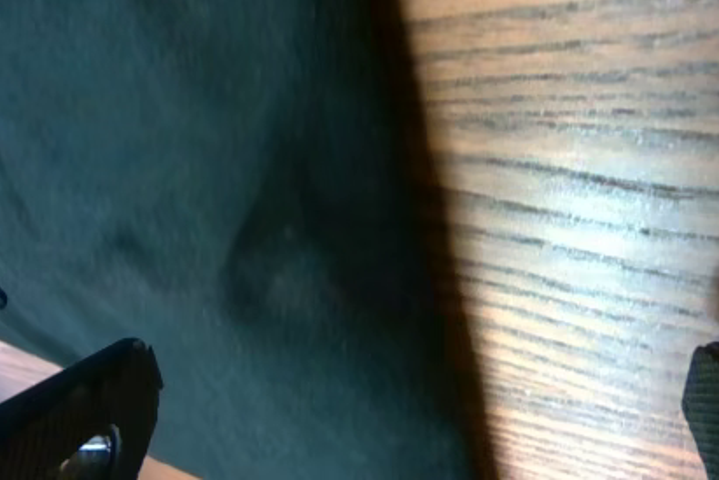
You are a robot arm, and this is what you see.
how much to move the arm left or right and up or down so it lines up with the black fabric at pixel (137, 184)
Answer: left: 6.8 centimeters, up: 1.1 centimeters
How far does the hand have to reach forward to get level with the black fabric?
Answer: 4.8 centimeters
